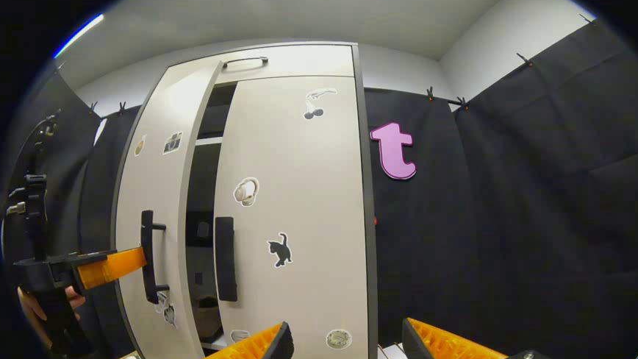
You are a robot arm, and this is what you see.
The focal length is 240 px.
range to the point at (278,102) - 0.44 m
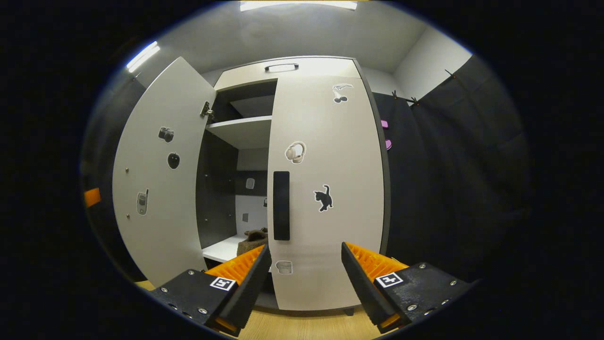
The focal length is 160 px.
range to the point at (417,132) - 0.78 m
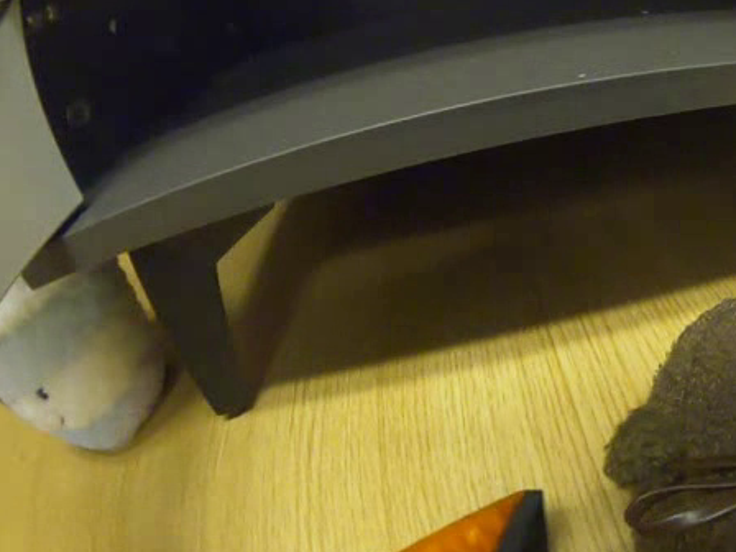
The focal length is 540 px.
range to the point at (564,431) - 0.17 m
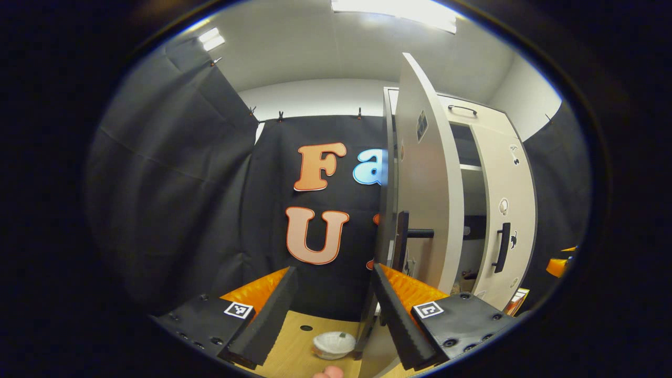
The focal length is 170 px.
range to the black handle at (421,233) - 0.17 m
